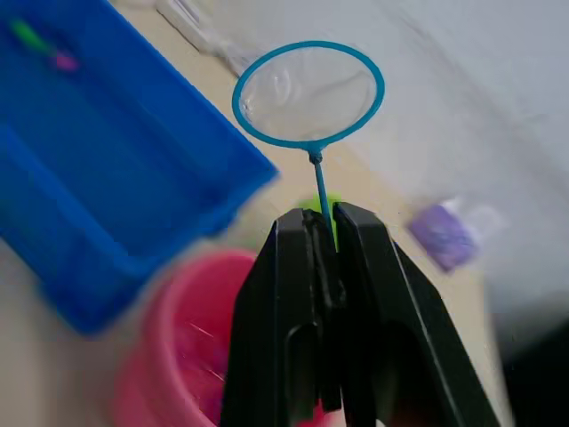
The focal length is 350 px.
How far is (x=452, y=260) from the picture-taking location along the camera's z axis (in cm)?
66.1

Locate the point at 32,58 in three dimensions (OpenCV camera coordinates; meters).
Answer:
(-0.250, -0.151, 0.340)

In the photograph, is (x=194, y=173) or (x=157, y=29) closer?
(x=194, y=173)

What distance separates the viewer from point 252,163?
1.135 feet

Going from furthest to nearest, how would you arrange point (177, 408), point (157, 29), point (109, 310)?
point (157, 29) → point (109, 310) → point (177, 408)

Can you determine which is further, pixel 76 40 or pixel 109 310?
pixel 76 40

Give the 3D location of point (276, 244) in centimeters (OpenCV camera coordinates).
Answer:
(-0.2, 0.7, 7.0)

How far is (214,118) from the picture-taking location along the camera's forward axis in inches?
13.45

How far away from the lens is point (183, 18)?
1.959ft

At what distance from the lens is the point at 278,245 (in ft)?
0.229

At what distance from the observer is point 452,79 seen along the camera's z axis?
67.1cm

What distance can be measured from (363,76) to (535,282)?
82.5cm

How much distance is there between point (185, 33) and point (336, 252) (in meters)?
0.631

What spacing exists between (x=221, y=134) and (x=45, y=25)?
0.638ft

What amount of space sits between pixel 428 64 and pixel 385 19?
4.73 inches

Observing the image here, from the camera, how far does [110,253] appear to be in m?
0.179

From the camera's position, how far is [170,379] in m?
0.147

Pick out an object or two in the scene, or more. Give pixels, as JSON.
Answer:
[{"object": "net", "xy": [308, 92]}]
